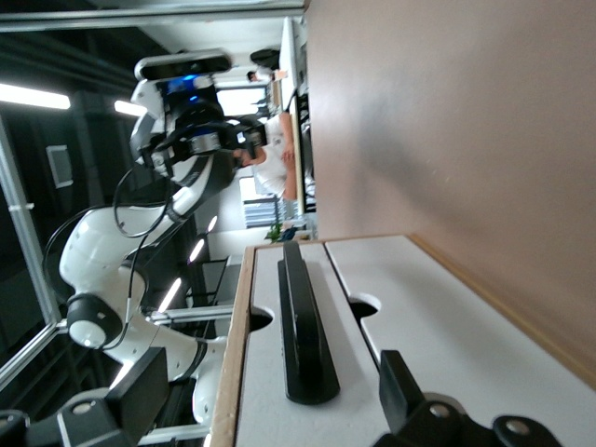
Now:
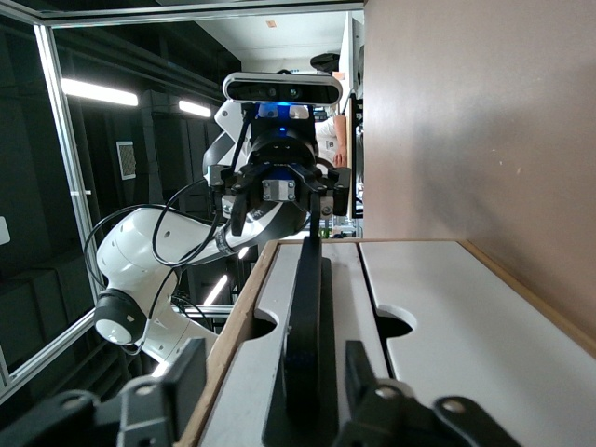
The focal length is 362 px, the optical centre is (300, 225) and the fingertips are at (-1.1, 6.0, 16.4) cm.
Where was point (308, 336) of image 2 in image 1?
[310, 320]
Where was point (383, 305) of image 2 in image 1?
[353, 294]
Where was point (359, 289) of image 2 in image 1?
[332, 281]
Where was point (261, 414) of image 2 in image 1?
[280, 381]
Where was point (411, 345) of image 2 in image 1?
[379, 323]
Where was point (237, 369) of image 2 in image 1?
[252, 353]
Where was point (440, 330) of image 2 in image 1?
[399, 309]
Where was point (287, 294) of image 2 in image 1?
[275, 292]
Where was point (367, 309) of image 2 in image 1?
[341, 297]
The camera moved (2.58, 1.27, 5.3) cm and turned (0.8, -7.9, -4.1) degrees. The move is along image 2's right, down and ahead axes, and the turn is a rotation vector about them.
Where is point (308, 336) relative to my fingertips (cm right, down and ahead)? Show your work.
Same point in image 1: (310, 320)
Lens distortion: small
With the camera's turn undone = (310, 320) rotated by (-0.8, 7.9, 4.1) degrees = (353, 329)
Shift in x = 353 - 308 = 45 px
Pixels from centre = 353 - 300 = 53 px
Depth = (focal length * move right - pixels from centre * move ahead) / shift = (362 * 2.58 - 53 * 5.3) / 45 = (933.96 - 280.9) / 45 = 653.06 / 45 = 14.5 cm
Right of the camera = (x - centre x) * depth / focal length = (308 - 300) * 14.5 / 362 = 0.3 cm
Down from the camera = (y - centre y) * depth / focal length = (336 - 225) * 14.5 / 362 = 4.4 cm
Offset = (right, down, depth) - fingertips = (0.3, 4.4, 14.5) - (-1.1, 6.0, 16.4) = (1.4, -1.6, -1.9) cm
Is that point where the fingertips would close? maybe
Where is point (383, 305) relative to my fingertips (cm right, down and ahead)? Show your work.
Same point in image 1: (353, 294)
Lens distortion: small
With the camera's turn undone = (353, 294) rotated by (-0.8, 7.9, 4.1) degrees = (400, 307)
Shift in x = 400 - 383 = 17 px
Pixels from centre = 400 - 300 = 100 px
Depth = (focal length * move right - pixels from centre * move ahead) / shift = (362 * 2.58 - 100 * 5.3) / 17 = (933.96 - 530) / 17 = 403.96 / 17 = 23.8 cm
Right of the camera = (x - centre x) * depth / focal length = (383 - 300) * 23.8 / 362 = 5.5 cm
Down from the camera = (y - centre y) * depth / focal length = (305 - 225) * 23.8 / 362 = 5.3 cm
Offset = (right, down, depth) - fingertips = (5.5, 5.3, 23.8) - (-1.1, 6.0, 16.4) = (6.6, -0.7, 7.4) cm
Is that point where the fingertips would close? no
